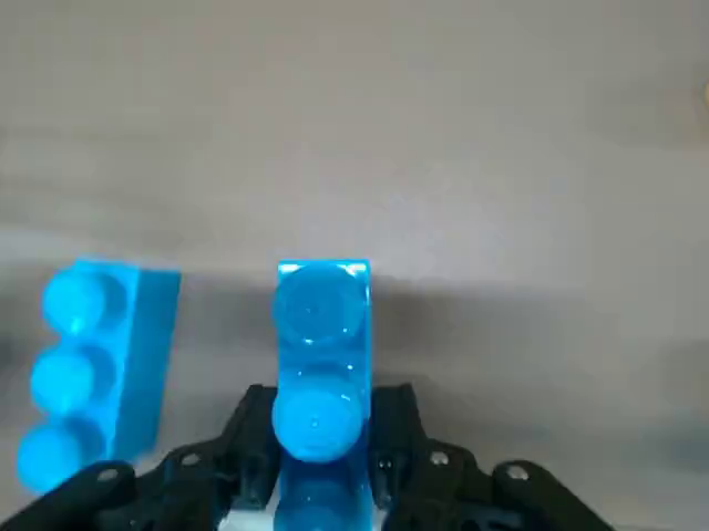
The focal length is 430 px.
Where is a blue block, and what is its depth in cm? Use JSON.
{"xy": [96, 384], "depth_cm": 17.2}
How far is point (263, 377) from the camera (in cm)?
21.5
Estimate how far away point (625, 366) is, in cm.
20.4
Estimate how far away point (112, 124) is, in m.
0.225
